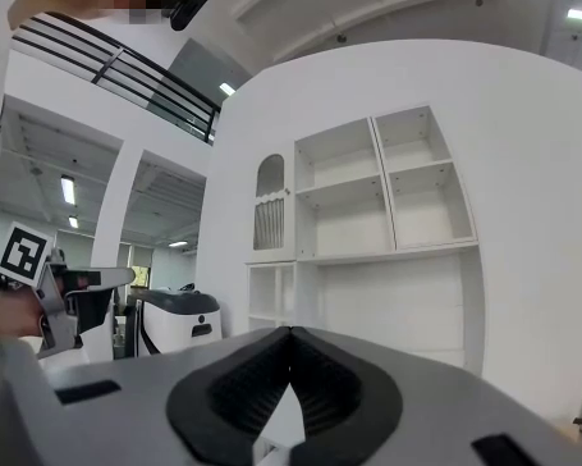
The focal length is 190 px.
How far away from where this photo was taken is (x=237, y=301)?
1.387 metres

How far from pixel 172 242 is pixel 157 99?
459.0cm

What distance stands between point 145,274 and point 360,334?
7.218m

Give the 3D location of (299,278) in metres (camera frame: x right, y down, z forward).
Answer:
(0.039, 0.197, 0.821)

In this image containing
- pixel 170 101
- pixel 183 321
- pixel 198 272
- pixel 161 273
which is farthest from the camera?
pixel 161 273

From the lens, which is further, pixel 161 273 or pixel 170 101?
pixel 161 273

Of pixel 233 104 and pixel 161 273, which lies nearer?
pixel 233 104

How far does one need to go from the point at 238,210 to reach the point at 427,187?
135.8 centimetres

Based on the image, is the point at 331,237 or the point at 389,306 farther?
the point at 331,237

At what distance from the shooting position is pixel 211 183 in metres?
2.006

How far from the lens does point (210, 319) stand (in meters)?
1.189

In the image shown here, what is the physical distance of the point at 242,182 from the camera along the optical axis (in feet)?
5.436

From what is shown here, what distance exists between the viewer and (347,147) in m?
1.019

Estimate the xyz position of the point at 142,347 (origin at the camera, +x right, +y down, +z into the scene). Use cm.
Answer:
(-91.9, 70.5, 90.9)

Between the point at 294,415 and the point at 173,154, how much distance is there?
2.362 metres

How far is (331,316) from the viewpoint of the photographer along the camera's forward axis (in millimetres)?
954

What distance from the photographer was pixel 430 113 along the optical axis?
667mm

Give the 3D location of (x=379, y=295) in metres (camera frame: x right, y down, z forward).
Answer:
(0.427, 0.300, 0.856)

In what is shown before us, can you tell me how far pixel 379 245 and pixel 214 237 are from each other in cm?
143.6

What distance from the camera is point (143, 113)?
153.6cm

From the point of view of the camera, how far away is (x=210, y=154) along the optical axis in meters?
2.225

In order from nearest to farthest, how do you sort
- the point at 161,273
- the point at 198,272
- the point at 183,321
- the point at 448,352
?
the point at 448,352 < the point at 183,321 < the point at 198,272 < the point at 161,273

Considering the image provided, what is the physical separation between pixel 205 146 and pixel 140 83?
1.219 metres
